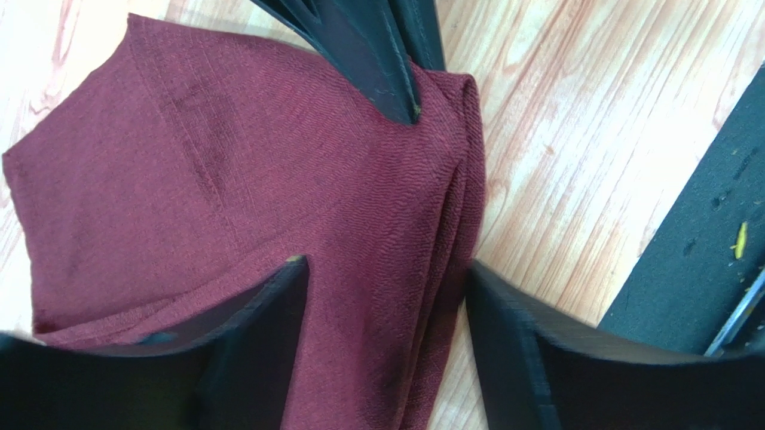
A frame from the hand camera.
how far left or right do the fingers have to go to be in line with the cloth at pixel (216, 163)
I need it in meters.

0.090 meters left

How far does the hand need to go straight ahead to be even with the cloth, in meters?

0.072 meters

